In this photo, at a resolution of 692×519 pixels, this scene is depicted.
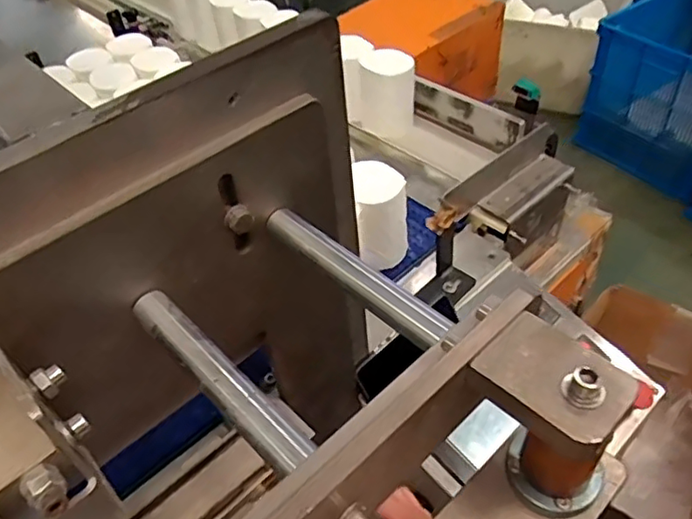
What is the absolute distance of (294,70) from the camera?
0.41 metres

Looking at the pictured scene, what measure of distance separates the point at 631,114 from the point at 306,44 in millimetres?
2178

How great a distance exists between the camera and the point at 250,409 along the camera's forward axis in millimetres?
330

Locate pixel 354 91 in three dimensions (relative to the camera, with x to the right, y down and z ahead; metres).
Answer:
(0.015, -0.294, 1.035)

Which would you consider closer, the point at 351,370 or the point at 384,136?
the point at 351,370

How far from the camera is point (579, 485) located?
34.9cm

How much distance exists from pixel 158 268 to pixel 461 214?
0.64m

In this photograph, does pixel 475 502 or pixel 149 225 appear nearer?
pixel 475 502

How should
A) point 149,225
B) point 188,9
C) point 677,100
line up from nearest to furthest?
1. point 149,225
2. point 188,9
3. point 677,100

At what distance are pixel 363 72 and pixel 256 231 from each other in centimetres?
63.2

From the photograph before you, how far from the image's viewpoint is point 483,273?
33.47 inches

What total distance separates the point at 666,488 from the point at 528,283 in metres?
0.80

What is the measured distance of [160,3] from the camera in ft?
5.30

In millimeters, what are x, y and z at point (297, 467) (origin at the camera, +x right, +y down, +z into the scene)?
(-25, 108, 306)

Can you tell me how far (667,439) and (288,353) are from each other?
3.823 feet

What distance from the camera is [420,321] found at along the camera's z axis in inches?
14.59

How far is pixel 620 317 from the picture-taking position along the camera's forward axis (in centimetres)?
139.5

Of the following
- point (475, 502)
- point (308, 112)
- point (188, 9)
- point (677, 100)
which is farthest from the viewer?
point (677, 100)

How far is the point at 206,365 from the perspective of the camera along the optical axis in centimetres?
35.3

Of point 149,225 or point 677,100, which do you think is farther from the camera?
point 677,100

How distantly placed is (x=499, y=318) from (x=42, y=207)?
0.862 feet

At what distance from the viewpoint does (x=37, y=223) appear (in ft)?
1.08

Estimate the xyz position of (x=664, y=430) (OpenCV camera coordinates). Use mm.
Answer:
(725, 389, 1346)
